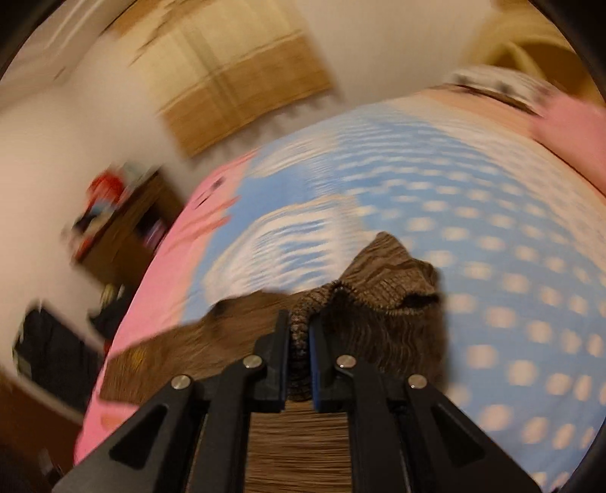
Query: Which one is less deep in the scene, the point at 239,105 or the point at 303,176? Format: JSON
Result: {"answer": "point at 303,176"}
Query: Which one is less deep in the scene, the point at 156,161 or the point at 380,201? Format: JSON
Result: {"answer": "point at 380,201"}
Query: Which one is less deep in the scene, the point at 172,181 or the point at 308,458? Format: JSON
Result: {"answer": "point at 308,458"}
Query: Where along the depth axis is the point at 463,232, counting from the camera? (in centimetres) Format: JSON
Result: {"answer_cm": 27.7}
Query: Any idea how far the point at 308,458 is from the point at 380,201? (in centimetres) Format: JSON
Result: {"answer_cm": 41.6}
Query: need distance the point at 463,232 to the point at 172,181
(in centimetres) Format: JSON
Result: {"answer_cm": 239.5}
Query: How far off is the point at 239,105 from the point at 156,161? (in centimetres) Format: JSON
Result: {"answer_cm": 100.7}
